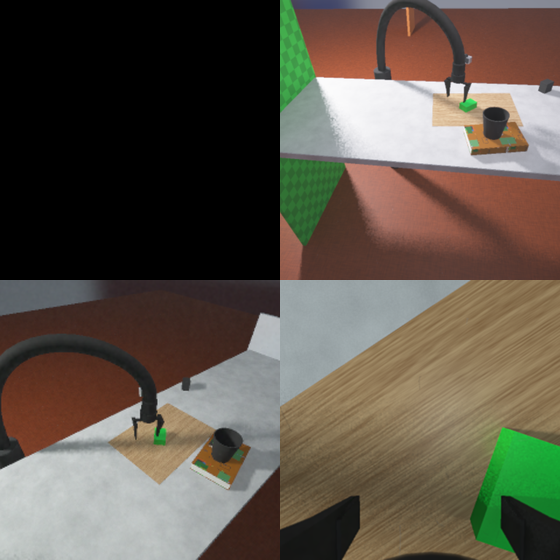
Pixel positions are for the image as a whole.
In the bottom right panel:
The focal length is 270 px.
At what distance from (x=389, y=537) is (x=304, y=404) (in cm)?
10.0

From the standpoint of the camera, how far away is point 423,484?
17.2 cm

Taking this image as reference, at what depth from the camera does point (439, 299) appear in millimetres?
166

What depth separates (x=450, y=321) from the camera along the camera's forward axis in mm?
166

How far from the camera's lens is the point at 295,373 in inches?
6.84

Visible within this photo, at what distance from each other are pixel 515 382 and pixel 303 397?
0.434 ft

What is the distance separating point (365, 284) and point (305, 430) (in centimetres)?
9.8

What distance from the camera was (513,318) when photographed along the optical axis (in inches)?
6.43

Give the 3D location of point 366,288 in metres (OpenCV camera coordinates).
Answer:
(-0.032, -0.081, 0.168)

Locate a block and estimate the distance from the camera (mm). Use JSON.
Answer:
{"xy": [527, 481], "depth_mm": 141}

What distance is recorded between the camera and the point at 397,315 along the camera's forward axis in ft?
0.551

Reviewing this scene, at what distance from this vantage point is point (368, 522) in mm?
175

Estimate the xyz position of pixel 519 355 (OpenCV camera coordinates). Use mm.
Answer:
(61, -39, 164)

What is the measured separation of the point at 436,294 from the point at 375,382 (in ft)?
0.215

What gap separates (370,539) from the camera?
17.6 centimetres
